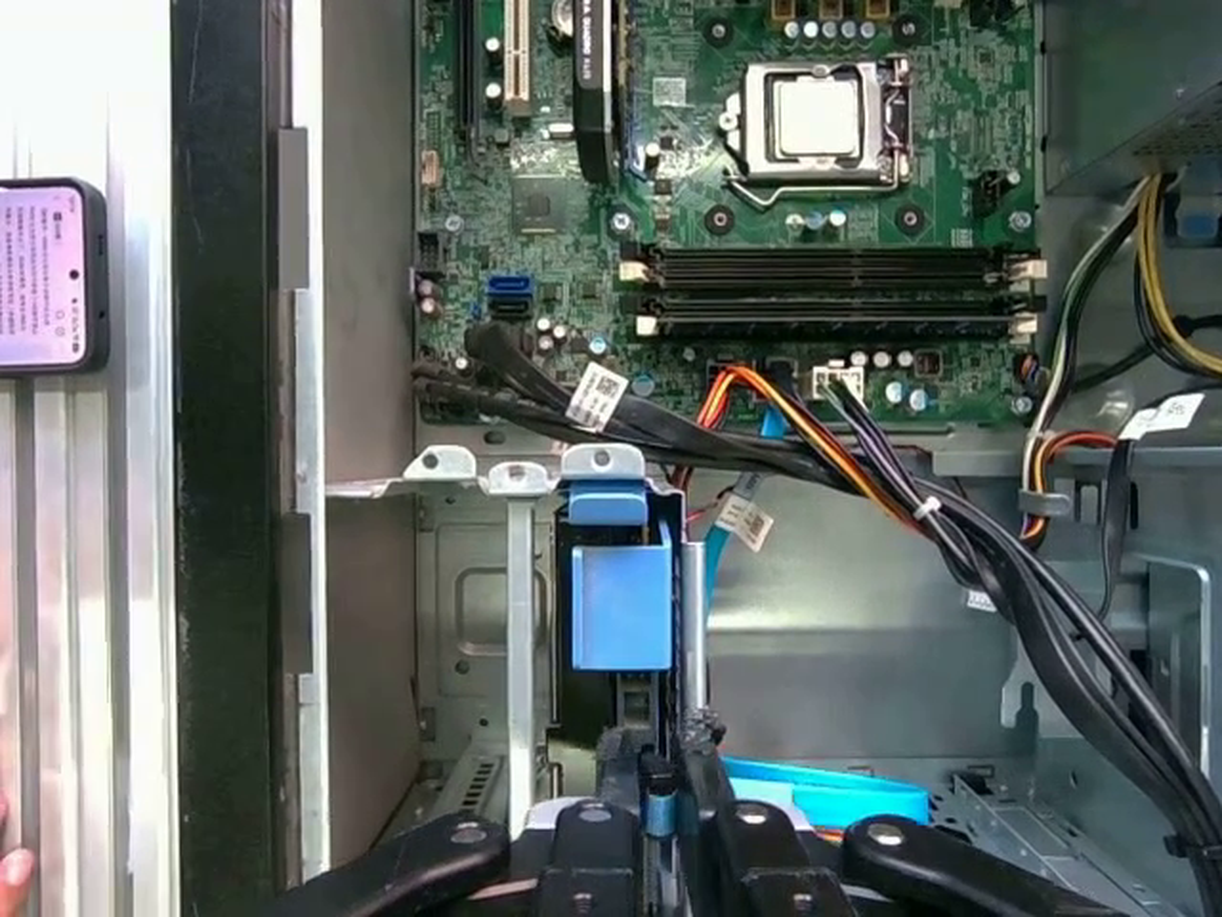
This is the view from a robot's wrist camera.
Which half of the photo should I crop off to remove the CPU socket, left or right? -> right
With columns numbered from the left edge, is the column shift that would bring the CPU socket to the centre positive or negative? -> negative
